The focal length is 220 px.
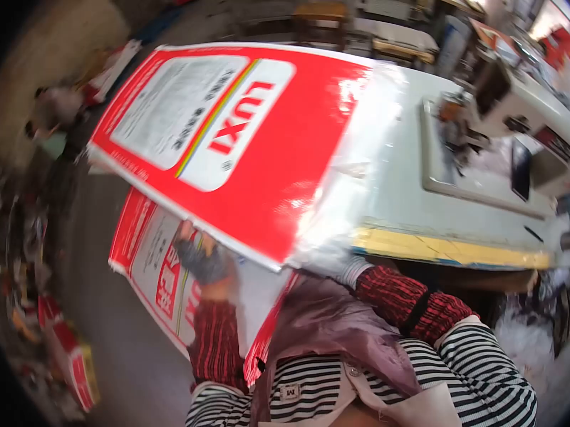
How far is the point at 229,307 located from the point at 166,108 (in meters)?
0.593

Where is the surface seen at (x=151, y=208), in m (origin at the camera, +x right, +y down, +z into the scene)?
(-0.641, -0.020, 0.910)

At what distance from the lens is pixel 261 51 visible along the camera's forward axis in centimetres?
54.1

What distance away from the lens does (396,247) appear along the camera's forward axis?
39.2 centimetres

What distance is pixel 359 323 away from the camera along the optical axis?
1.224ft

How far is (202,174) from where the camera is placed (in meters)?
0.476

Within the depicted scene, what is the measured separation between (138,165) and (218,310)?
0.475m

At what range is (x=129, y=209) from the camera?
2.887 feet

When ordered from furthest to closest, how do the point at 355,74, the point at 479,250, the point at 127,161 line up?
the point at 127,161
the point at 355,74
the point at 479,250

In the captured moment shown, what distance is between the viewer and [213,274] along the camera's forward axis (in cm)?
35.5

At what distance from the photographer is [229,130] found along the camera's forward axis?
49.3 centimetres

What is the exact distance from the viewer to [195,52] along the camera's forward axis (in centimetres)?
60.8

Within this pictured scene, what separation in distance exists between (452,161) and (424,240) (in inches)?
7.02

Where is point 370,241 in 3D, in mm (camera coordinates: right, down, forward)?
(167, 56, 405)

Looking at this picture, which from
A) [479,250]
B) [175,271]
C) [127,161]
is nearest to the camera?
[479,250]

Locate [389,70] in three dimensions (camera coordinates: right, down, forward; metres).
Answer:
(0.288, -0.405, 0.465)

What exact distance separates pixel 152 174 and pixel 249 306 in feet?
1.401

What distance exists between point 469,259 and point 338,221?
12.85 inches

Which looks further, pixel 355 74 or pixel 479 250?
pixel 355 74

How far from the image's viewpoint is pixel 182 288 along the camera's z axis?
0.635 meters

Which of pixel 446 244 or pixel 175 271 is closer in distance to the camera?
pixel 446 244

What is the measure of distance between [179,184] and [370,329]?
1.787 ft

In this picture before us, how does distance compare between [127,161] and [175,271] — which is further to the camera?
[175,271]
